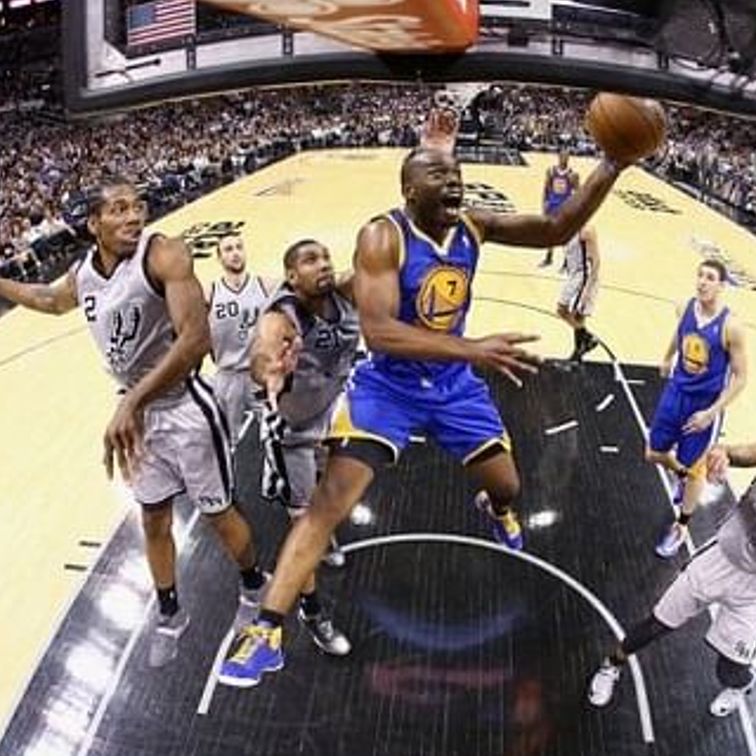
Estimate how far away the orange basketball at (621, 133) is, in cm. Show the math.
Edges: (586, 128), (666, 128)
Actual size ≈ 32.0 cm
Size in the image = 666 - 586 = 80 px
Focal length ≈ 890 px
Distance = focal length · actual size / size in the image = 890 · 32.0 / 80 = 356.0 cm
